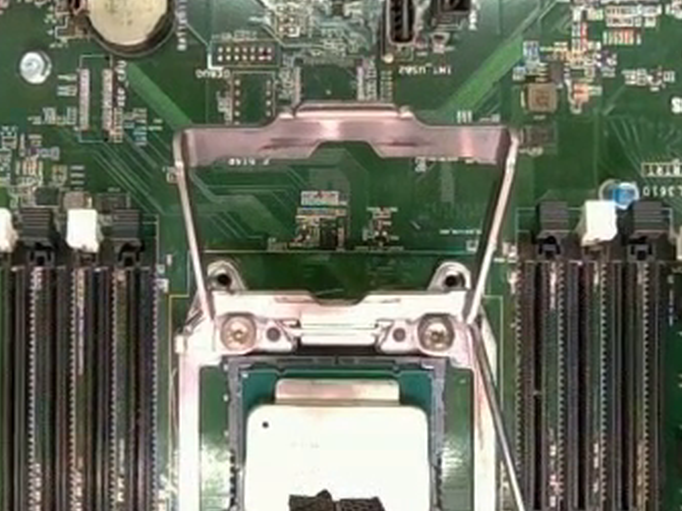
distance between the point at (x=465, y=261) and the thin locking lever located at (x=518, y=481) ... 0.053 m
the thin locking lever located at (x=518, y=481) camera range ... 0.196 m
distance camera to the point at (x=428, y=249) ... 0.196 m
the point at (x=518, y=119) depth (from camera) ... 0.197 m
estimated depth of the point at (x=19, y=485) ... 0.191 m
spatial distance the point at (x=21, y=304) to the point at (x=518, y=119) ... 0.128 m
